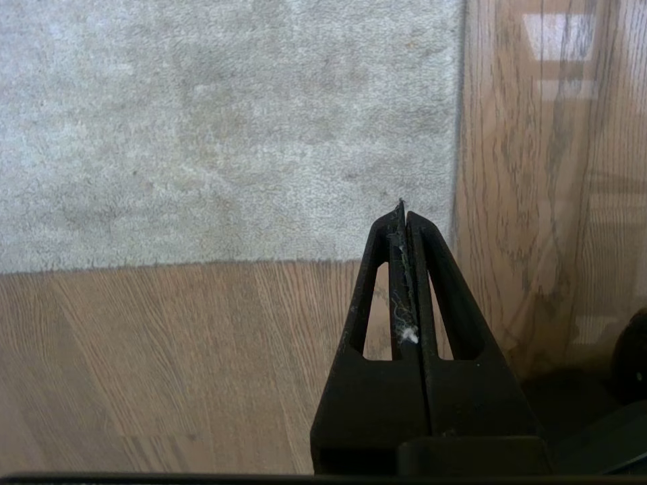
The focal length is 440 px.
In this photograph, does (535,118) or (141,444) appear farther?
(141,444)

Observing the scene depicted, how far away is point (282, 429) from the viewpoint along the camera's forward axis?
2.096ft

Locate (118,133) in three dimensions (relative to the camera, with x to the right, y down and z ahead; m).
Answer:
(-0.208, -0.111, 0.467)

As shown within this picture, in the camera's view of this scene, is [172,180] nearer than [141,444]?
Yes

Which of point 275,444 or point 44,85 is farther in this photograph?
point 275,444

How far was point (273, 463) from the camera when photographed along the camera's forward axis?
26.49 inches

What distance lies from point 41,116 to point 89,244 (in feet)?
0.474

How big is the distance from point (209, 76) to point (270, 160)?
0.096 metres

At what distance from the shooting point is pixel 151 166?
477 millimetres

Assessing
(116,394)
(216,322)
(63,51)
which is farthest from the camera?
(116,394)

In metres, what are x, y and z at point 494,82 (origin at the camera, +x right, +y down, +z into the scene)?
(0.166, -0.156, 0.409)

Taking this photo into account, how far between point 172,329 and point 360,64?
398 millimetres

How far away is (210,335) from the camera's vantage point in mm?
576

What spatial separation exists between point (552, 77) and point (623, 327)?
32.4 centimetres

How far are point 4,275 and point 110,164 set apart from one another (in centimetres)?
23.0

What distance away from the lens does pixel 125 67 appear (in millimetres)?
438

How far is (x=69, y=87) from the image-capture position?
452 millimetres

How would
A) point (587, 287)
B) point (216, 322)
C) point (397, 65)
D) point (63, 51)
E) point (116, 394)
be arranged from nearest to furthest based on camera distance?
point (397, 65) < point (63, 51) < point (587, 287) < point (216, 322) < point (116, 394)

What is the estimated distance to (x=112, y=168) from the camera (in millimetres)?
484

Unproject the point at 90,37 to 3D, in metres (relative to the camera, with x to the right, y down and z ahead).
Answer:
(-0.216, -0.192, 0.429)

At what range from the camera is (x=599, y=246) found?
46.4 centimetres

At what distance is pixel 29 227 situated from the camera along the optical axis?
532 millimetres

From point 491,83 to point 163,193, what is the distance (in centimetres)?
35.9
